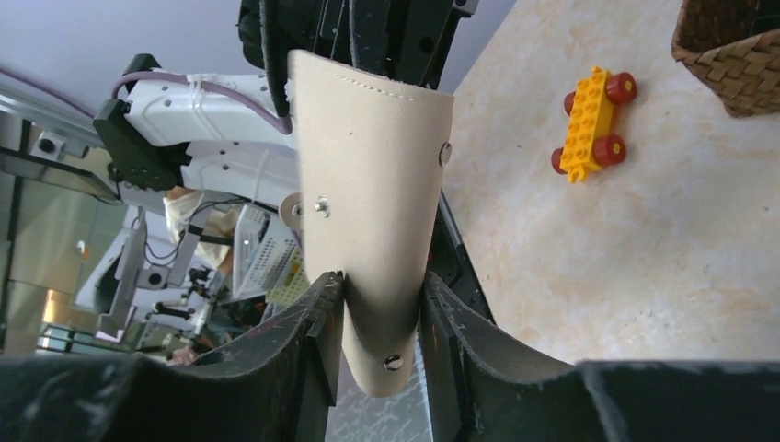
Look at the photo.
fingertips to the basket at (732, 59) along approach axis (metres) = 0.142
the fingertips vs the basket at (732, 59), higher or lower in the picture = lower
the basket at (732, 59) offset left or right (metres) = right by 0.206
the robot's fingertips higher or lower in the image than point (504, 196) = lower
